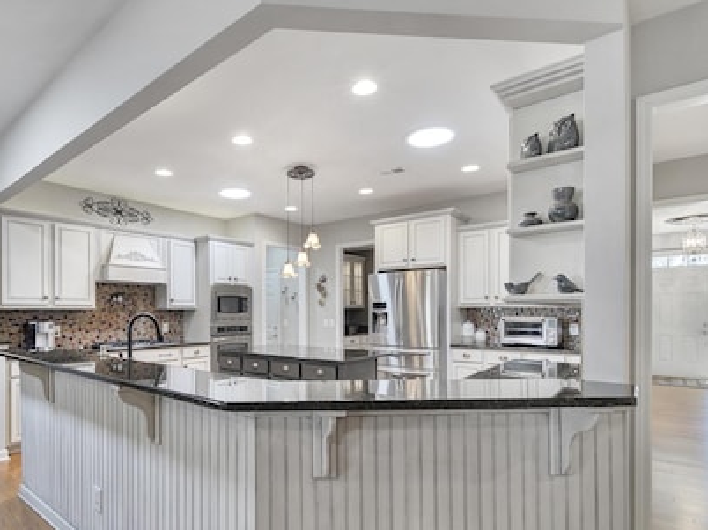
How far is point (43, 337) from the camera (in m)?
4.422
